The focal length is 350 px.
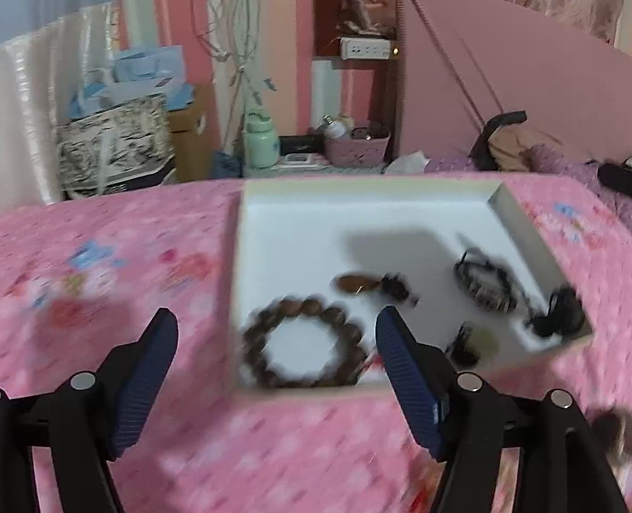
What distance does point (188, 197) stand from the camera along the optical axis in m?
0.390

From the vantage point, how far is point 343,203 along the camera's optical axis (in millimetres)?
395

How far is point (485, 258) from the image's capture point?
0.348 meters

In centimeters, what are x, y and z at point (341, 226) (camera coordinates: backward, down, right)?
(-37.0, -3.1, 2.8)

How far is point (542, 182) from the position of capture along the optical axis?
1.552 ft

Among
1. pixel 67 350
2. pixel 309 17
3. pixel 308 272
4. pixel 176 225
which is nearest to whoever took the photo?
pixel 67 350

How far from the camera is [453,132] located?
0.953m

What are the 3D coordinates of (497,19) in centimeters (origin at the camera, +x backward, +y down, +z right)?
(-77.2, -69.8, 59.2)

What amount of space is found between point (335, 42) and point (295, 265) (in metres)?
0.809

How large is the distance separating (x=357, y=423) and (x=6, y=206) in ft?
1.862

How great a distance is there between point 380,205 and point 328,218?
0.220 feet

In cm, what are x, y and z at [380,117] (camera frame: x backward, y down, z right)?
(-103.5, -44.0, 21.7)

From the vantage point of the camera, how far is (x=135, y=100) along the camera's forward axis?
0.548 m

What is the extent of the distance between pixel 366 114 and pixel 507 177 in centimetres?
67.5

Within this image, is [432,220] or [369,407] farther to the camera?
[432,220]

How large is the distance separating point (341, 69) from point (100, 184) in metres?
0.745

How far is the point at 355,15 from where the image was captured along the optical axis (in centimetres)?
80.1

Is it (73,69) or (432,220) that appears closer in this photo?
(432,220)

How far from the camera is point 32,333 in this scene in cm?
23.1

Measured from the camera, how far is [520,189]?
443 mm

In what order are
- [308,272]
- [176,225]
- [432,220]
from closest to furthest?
[308,272] → [176,225] → [432,220]

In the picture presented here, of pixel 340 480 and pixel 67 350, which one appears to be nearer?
pixel 340 480

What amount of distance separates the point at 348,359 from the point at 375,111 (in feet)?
3.156
